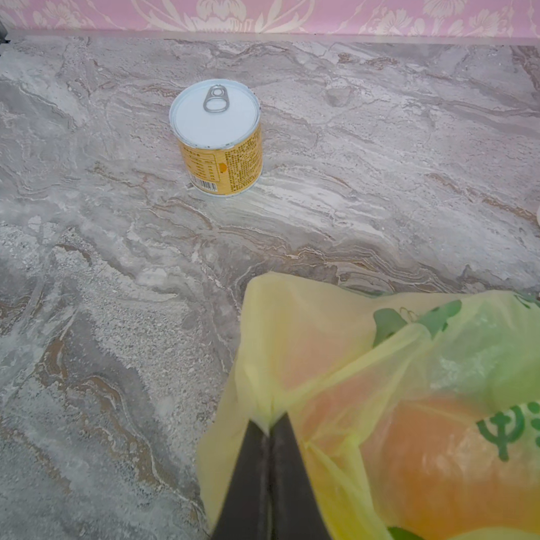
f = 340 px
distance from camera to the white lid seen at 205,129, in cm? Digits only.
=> 27.5
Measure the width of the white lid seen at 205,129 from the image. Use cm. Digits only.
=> 7.4
